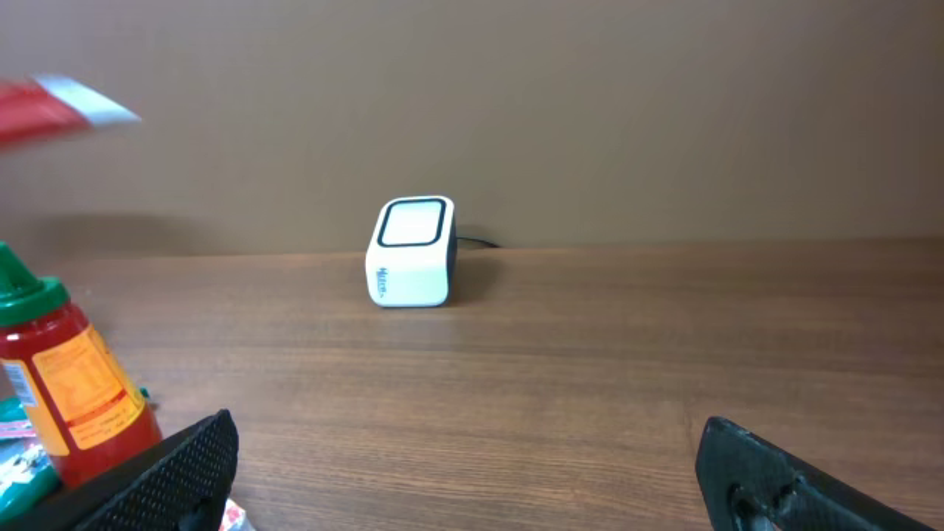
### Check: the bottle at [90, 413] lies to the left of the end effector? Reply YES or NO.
YES

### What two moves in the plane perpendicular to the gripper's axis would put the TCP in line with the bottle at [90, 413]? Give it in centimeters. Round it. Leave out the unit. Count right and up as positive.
[-24, -14]

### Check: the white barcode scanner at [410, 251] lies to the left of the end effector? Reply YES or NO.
YES

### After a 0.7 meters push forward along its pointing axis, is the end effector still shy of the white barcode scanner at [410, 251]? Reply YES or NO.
NO

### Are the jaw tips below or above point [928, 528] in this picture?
above

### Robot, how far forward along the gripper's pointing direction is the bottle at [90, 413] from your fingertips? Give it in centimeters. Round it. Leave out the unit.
16

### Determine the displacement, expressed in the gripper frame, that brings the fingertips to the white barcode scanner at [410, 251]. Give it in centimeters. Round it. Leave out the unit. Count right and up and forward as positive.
[-6, -13, 40]

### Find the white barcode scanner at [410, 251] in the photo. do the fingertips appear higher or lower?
lower

